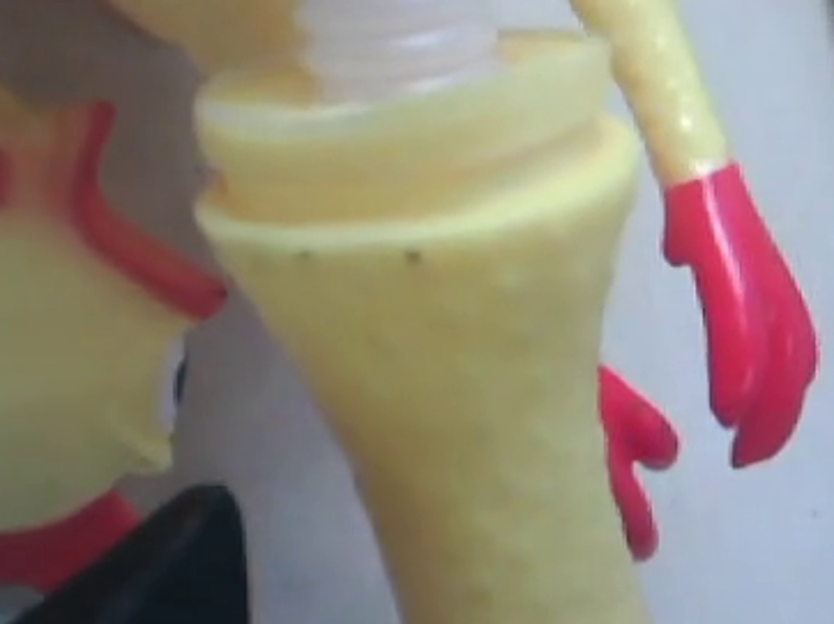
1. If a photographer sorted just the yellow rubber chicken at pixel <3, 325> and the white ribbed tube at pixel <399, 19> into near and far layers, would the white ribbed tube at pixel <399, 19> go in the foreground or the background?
the foreground
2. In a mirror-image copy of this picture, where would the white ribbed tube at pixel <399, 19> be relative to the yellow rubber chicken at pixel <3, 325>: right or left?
left
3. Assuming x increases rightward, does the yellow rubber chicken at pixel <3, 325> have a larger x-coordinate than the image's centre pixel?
no
